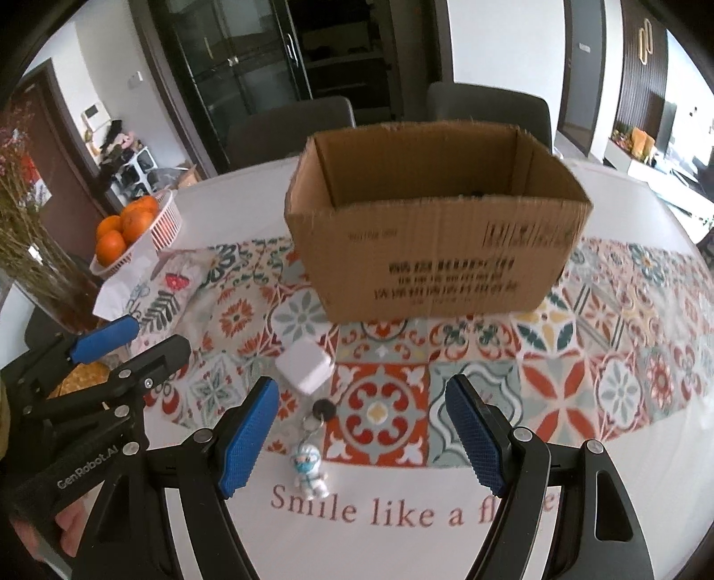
Checking: how far is the point at x=300, y=302 from my camera right now? Measure in meters.

0.324 meters

What is the depth value of the point at x=587, y=225? Measure in meters.

0.327 meters

Depth to the point at x=563, y=337, please. Measure in meters.

0.243 meters

